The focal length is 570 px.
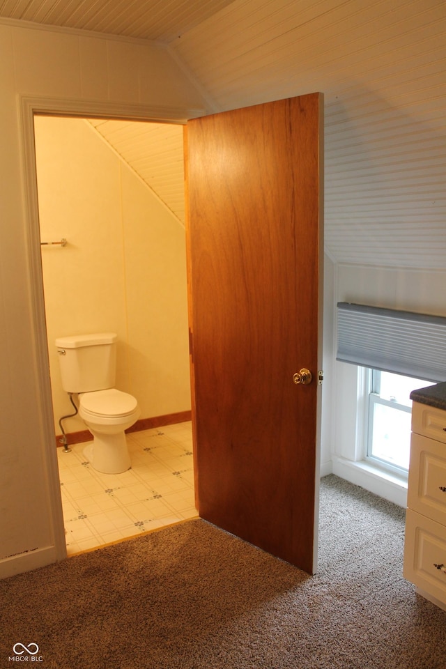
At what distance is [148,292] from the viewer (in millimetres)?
3887

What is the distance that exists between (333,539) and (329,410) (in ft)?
2.57

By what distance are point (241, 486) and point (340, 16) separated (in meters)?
1.84

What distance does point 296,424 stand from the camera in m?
2.26

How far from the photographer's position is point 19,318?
89.4 inches

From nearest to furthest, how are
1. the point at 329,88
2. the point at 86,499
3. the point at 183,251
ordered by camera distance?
the point at 329,88 < the point at 86,499 < the point at 183,251

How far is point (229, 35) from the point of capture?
2.10 metres

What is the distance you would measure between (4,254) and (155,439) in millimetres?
2005

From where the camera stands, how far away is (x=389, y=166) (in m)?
2.11

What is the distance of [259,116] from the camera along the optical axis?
2164 millimetres

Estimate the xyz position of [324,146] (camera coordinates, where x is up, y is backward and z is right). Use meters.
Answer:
(0.72, -2.20, 0.39)

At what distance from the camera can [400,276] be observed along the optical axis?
2646 millimetres

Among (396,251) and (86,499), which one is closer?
(396,251)

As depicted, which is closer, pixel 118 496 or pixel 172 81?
pixel 172 81

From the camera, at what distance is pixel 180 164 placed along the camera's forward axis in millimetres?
3199

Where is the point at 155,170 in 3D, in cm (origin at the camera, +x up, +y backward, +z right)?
(99, -345, -40)

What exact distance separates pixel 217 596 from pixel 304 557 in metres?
0.39

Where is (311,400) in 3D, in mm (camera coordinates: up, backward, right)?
(-250, -2178, 337)

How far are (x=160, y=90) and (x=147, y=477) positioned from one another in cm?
205

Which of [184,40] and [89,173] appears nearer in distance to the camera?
[184,40]

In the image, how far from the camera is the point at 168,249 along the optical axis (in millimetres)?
3896

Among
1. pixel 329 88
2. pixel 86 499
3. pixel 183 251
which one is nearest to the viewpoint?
pixel 329 88

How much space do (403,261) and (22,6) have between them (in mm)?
1814
